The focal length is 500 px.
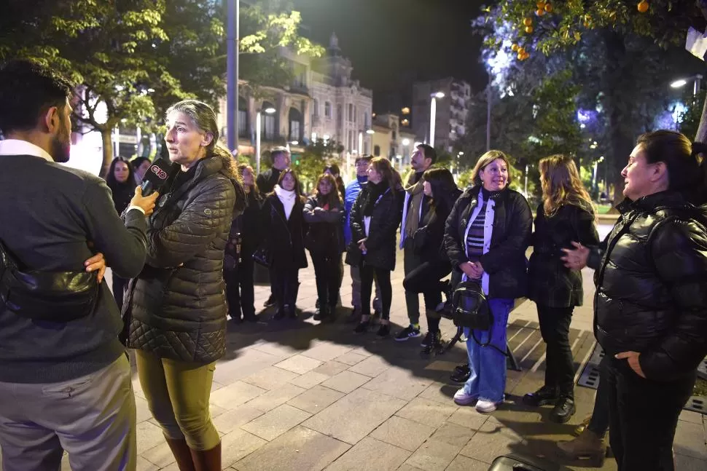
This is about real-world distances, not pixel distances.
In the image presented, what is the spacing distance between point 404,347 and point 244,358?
1777 millimetres

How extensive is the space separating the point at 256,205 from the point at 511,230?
12.5 feet

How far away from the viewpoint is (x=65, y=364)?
6.12 ft

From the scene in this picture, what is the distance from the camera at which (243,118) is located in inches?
1759

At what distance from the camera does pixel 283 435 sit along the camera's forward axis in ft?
12.1

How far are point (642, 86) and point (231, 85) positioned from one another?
60.1 feet

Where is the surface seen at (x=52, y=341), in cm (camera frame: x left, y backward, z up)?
(110, -183, -38)

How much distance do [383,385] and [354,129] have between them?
53.8 m

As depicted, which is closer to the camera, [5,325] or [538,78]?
[5,325]

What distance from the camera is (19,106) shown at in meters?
1.84

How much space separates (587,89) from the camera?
21.5 m

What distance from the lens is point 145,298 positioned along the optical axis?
2572 mm

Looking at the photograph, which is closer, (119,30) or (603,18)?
(603,18)

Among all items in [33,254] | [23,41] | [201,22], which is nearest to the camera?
[33,254]

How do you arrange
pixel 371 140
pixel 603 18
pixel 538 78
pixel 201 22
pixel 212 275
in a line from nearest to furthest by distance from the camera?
1. pixel 212 275
2. pixel 603 18
3. pixel 201 22
4. pixel 538 78
5. pixel 371 140

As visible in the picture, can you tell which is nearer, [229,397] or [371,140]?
[229,397]

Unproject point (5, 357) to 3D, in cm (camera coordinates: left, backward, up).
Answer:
(127, -183, -44)

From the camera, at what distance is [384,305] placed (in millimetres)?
6164

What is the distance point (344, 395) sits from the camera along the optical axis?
4395 millimetres

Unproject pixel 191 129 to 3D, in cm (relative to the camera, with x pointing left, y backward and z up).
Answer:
(84, -260, 55)

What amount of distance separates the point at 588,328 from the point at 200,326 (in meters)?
5.56

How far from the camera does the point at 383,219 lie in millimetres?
6012

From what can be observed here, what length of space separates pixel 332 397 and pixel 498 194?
7.32 feet
